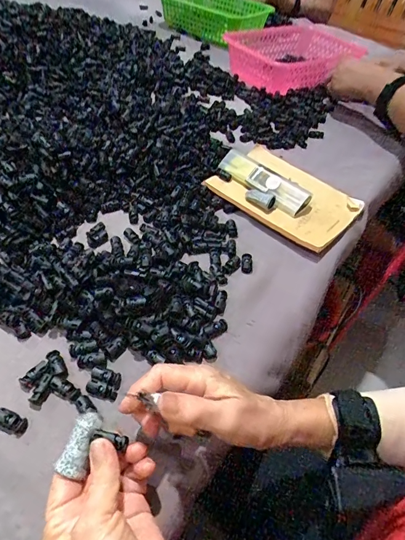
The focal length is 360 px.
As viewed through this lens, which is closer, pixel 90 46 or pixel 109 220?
pixel 109 220

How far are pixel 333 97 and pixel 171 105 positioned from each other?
377 millimetres

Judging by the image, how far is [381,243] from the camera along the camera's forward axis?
75.5cm

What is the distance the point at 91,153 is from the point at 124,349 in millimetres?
320

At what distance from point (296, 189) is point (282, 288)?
0.567ft

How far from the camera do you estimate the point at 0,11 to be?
0.74 meters

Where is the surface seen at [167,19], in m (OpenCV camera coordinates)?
(-0.099, -0.709, 1.018)

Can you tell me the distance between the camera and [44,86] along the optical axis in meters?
0.69

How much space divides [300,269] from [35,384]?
0.34m

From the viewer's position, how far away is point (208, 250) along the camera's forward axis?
0.47 m

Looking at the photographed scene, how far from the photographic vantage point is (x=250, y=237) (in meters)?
0.50

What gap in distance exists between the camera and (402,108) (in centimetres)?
76.9

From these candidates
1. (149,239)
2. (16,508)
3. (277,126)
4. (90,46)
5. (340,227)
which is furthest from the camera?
(90,46)

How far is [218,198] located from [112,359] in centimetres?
29.1

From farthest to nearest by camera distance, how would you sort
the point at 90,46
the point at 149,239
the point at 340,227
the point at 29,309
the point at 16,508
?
the point at 90,46 → the point at 340,227 → the point at 149,239 → the point at 29,309 → the point at 16,508

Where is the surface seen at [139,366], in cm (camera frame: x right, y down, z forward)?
(-6.3, 9.7, 35.9)

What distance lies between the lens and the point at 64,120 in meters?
0.65

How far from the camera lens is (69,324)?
0.37m

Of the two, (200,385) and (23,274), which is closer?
(200,385)

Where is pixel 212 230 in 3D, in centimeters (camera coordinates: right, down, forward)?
(1.4, -5.4, 49.6)

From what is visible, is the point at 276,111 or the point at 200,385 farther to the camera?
the point at 276,111

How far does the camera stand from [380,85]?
817mm

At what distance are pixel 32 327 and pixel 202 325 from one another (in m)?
0.17
